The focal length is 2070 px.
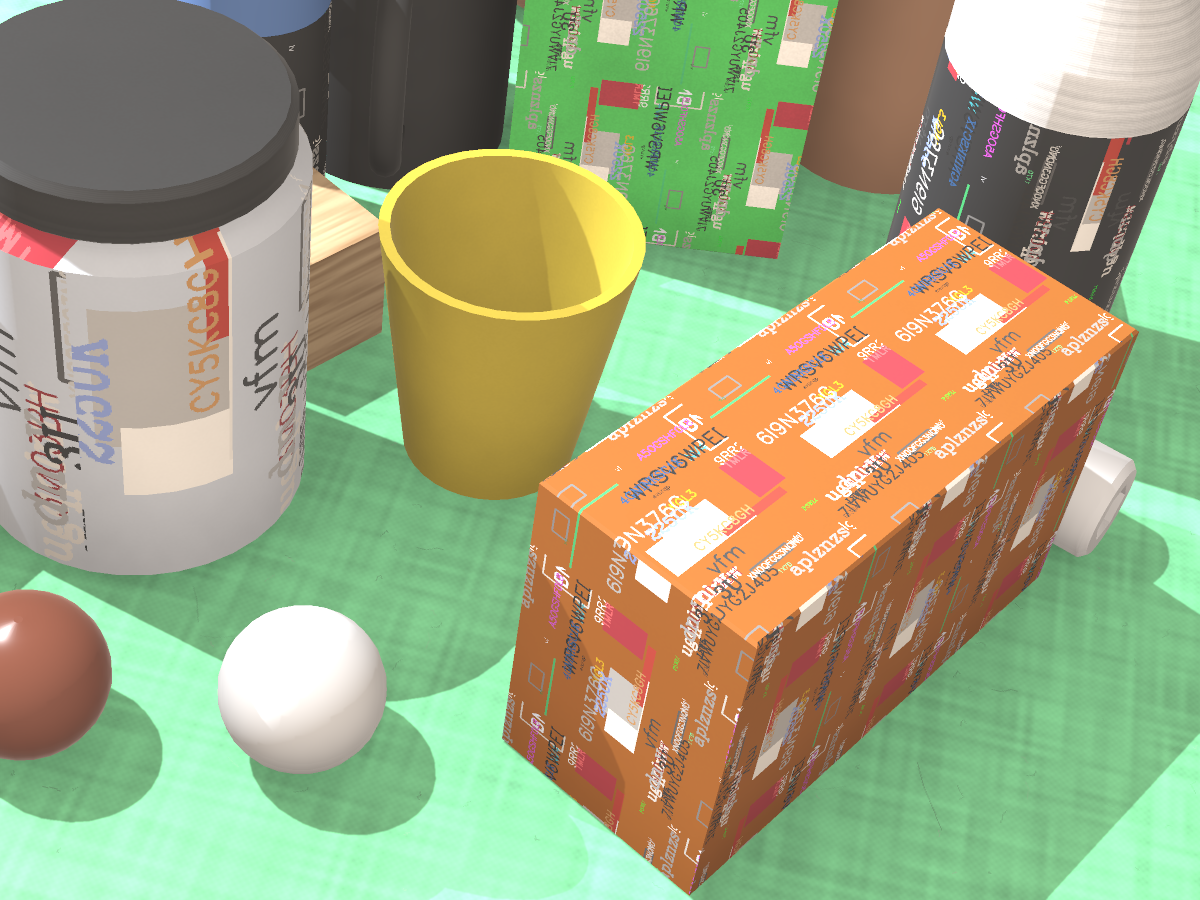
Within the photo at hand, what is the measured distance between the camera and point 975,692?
54.2 centimetres

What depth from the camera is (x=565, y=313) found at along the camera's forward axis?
1.684 feet

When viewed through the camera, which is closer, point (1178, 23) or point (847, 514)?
point (847, 514)

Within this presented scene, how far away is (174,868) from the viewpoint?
476mm

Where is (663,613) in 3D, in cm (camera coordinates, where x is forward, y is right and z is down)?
(43.9, 1.3, 3.5)

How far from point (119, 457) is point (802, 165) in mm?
287

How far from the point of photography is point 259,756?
0.48 m

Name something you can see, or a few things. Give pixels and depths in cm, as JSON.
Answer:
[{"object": "jar", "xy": [149, 284], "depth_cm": 46.1}, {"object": "ball", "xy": [302, 689], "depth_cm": 47.2}]

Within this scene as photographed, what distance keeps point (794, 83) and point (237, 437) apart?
0.680ft

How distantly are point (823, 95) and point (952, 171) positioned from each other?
0.12m

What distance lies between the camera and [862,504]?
1.490 feet

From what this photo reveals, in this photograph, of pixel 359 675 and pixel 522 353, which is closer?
pixel 359 675

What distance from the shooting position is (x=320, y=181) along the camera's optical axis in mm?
595

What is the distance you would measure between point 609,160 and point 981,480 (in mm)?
201

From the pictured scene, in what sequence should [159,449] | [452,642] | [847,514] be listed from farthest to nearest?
1. [452,642]
2. [159,449]
3. [847,514]

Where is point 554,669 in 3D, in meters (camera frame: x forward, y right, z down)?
(0.480, -0.011, 0.051)

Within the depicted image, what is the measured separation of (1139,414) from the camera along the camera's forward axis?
0.63 metres

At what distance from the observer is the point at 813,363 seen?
485 mm
